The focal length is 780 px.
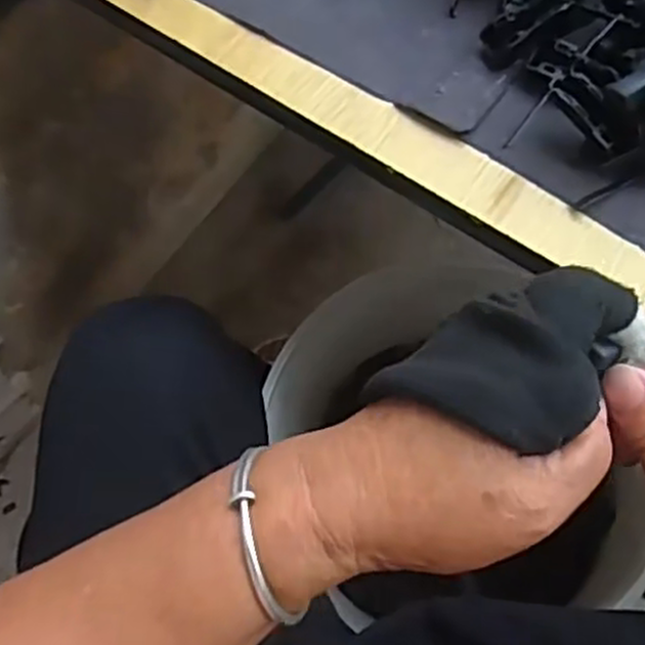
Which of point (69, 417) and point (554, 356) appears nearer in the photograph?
point (554, 356)

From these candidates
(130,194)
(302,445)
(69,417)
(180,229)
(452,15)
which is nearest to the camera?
(302,445)

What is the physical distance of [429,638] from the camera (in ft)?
1.427

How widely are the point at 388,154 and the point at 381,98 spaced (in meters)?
0.034

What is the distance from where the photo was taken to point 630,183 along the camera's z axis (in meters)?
0.363

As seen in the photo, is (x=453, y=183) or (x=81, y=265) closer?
(x=453, y=183)

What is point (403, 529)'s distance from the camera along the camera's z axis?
0.241 m

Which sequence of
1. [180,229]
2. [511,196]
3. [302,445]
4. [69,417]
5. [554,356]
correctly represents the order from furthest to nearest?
[180,229] → [69,417] → [511,196] → [302,445] → [554,356]

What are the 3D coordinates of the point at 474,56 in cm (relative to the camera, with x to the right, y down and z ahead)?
(8.0, -14.0, 39.9)

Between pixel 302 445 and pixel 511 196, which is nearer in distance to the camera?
pixel 302 445

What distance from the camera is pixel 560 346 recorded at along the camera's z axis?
0.240 m

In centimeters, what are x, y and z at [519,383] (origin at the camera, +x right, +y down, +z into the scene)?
(6.0, 1.8, 23.3)

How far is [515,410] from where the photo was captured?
231 mm

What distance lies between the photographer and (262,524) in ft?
0.824

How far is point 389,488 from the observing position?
0.242 metres

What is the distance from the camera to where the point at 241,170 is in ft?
3.125

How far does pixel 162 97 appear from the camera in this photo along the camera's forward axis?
77.1cm

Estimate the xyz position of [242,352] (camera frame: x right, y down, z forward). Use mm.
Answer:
(-53, 20, 528)

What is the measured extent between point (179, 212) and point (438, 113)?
569 mm

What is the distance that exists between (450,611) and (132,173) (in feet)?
1.793

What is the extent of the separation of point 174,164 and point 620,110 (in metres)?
0.601

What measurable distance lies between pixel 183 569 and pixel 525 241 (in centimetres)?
21.2

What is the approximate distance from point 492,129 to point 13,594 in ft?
0.942
